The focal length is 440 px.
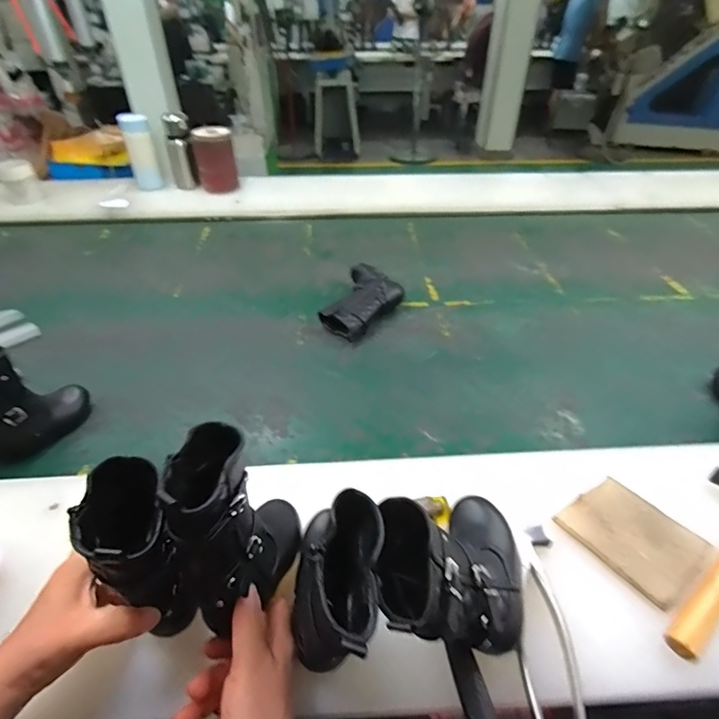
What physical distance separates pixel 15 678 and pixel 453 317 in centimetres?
76.1

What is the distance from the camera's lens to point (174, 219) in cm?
122.4

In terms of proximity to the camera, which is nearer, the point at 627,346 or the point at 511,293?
the point at 627,346

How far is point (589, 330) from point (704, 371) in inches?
7.31

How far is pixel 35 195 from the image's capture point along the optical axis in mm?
1281

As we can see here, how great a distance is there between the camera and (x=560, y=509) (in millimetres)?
479

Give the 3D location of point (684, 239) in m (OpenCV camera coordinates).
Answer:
(0.841, -0.310, 1.131)

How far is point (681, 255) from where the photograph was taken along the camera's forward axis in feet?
3.57

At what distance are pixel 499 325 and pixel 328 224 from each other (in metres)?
0.57

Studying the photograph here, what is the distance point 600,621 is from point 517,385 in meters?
0.36

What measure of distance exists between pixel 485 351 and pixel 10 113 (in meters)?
1.68

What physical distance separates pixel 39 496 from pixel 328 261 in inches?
28.39

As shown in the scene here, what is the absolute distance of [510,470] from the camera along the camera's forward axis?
51.6cm

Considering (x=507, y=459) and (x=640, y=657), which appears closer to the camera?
(x=640, y=657)

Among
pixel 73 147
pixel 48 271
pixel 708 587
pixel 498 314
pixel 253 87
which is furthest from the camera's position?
pixel 253 87

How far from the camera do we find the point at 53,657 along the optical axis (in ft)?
0.99

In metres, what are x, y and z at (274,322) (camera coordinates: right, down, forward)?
(-0.164, -0.071, 0.841)

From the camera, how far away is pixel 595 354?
75.8 cm

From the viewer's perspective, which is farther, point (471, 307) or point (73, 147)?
point (73, 147)

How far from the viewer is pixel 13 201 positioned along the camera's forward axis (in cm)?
126.5

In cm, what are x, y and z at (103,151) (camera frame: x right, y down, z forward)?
(-80.5, -65.4, 137.4)

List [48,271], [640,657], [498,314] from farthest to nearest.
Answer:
1. [48,271]
2. [498,314]
3. [640,657]

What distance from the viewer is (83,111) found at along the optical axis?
198.6 centimetres
